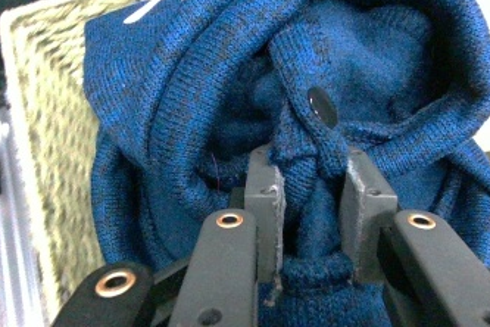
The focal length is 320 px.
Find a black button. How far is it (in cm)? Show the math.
Position in the image: (322, 108)
Endpoints: (312, 89), (333, 126)
Size in the image = √((333 - 312)² + (126 - 89)²) = 43 px
True size ≈ 1.2 cm
Depth = focal length × true size / size in the image = 320 × 1.2 / 43 = 8.9 cm
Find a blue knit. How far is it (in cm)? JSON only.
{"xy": [378, 55], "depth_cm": 10.0}
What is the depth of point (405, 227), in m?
0.067
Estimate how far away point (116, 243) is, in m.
0.101
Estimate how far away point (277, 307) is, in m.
0.088
